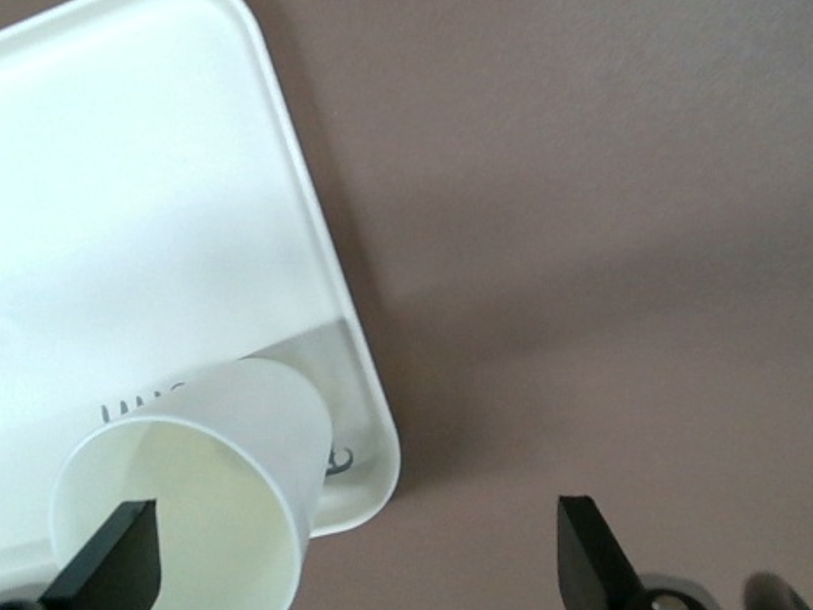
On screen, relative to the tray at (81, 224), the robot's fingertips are lower.
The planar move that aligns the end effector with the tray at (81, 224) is 115 mm to the left and 63 mm up.
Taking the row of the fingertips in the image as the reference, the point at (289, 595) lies below it.
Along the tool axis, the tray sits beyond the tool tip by 110 mm.
